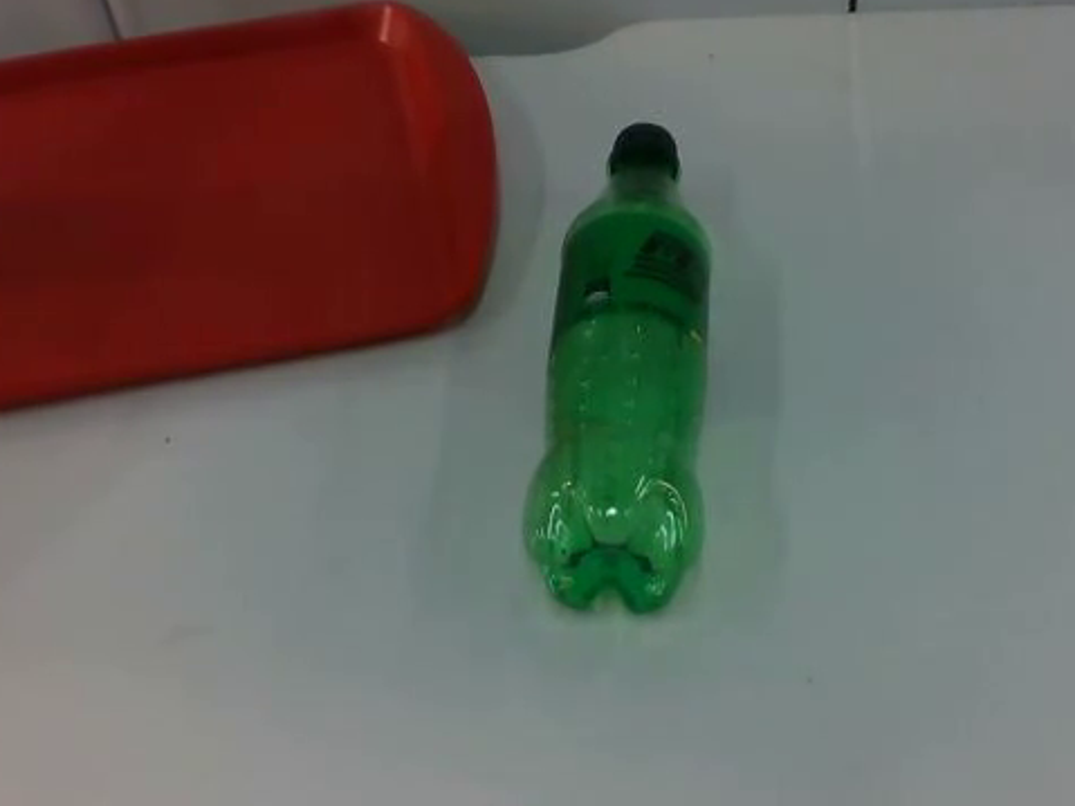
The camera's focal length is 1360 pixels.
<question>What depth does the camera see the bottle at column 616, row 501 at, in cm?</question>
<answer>45.3 cm.</answer>
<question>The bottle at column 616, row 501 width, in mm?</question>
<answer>58 mm.</answer>
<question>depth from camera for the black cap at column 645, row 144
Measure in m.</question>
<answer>0.595 m.</answer>
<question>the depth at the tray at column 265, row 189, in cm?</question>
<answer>65.3 cm.</answer>
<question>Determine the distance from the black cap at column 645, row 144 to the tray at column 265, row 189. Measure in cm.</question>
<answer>18.8 cm.</answer>
